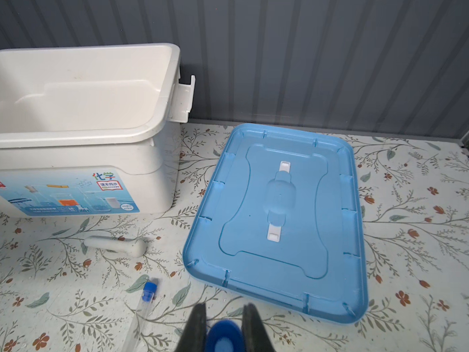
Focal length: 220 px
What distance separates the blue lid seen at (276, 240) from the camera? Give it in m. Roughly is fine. 0.34 m.
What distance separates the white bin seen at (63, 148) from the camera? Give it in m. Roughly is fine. 0.25 m.
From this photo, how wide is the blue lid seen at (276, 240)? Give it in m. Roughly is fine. 0.25 m.
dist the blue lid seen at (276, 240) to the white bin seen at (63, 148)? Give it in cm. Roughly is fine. 29 cm.
